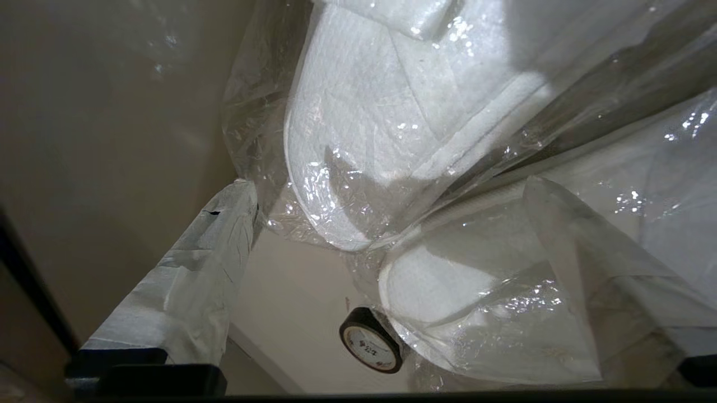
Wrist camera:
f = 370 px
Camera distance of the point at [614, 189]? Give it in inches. It's about 5.6 inches away.
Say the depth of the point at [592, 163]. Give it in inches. That's 5.7 inches.
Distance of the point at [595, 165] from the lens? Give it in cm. 14.4 centimetres, roughly.
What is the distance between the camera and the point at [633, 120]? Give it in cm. It's 13.7 centimetres away.
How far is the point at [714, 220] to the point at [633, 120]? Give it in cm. I get 4.5 centimetres.
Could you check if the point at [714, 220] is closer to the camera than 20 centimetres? Yep
